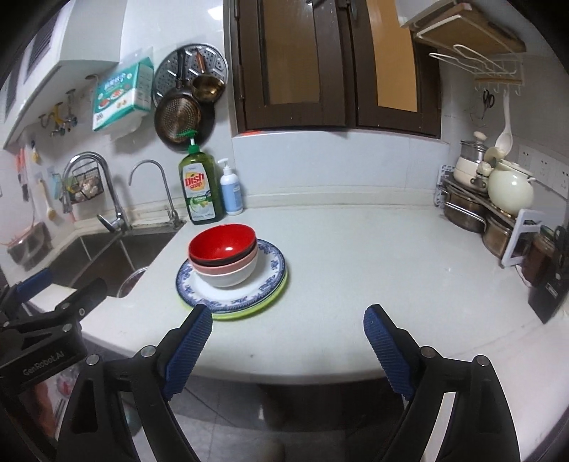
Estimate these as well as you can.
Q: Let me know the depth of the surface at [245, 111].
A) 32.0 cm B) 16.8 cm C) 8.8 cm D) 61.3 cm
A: D
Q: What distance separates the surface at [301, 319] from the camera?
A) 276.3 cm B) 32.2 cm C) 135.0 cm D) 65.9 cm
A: B
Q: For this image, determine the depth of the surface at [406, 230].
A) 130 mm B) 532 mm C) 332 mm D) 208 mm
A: B
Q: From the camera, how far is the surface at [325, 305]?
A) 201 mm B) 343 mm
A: B
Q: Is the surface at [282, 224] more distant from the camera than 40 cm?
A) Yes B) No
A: A
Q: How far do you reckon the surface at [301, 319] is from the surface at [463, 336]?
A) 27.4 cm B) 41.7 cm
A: A
